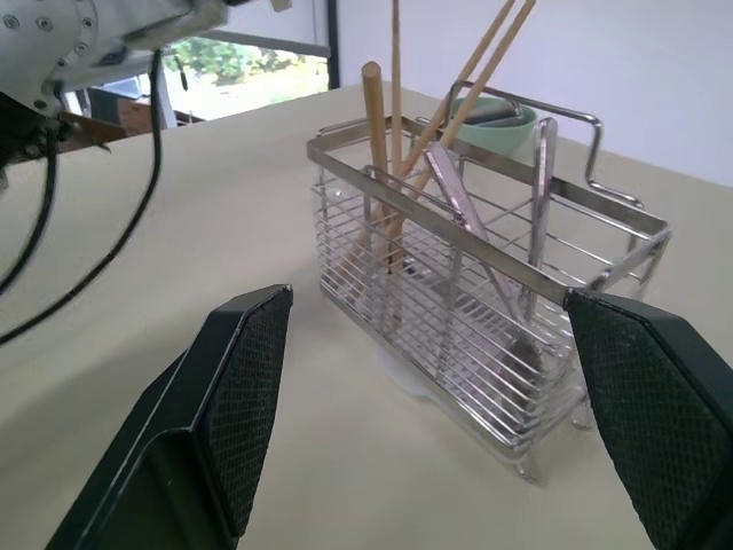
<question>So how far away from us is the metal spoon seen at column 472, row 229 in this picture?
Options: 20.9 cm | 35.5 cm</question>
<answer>20.9 cm</answer>
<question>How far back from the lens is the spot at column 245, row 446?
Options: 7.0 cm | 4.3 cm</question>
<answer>7.0 cm</answer>
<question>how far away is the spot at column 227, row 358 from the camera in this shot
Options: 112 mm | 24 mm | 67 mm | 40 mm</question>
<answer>67 mm</answer>
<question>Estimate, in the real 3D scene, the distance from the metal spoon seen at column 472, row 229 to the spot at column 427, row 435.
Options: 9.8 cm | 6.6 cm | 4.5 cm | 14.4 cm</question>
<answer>14.4 cm</answer>
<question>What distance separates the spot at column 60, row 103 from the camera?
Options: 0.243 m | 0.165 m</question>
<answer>0.243 m</answer>
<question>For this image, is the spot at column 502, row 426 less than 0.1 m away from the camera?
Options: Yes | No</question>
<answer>No</answer>
